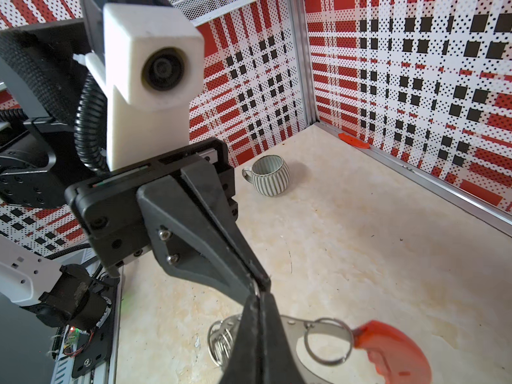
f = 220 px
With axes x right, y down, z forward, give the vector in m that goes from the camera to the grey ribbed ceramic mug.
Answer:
0.031, -0.020, 0.539
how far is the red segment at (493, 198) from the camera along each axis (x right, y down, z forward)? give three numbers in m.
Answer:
0.460, 0.017, 0.425
